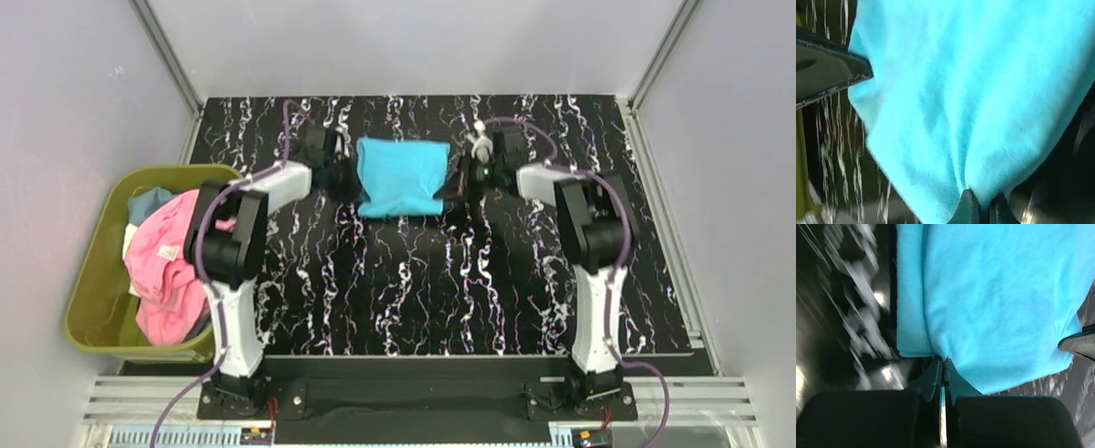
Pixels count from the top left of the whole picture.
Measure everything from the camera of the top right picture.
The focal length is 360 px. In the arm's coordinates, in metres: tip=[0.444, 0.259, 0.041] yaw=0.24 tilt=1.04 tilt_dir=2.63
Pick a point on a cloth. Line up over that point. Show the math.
Cloth: at (994, 65)
Spot straight below the gripper: (1035, 183)
Offset right in the picture ≈ -0.002 m
Offset up in the picture ≈ 0.053 m
Picture right, in the arm's axes = (cos(yaw), sin(yaw)) = (cos(0.24), sin(0.24)) = (0.971, 0.238)
Picture up, in the arm's axes = (-sin(yaw), cos(yaw)) = (-0.238, 0.971)
Move = offset right × picture right + offset up × picture up = -0.002 × (0.971, 0.238) + 0.053 × (-0.238, 0.971) = (-0.015, 0.051) m
Target = tip + move = (0.444, 0.259) + (-0.015, 0.051) = (0.429, 0.310) m
Length of the move = √((-0.015)² + 0.051²) = 0.053 m
Lined up already (within 0.02 m)? 0.053 ≥ 0.02, so no
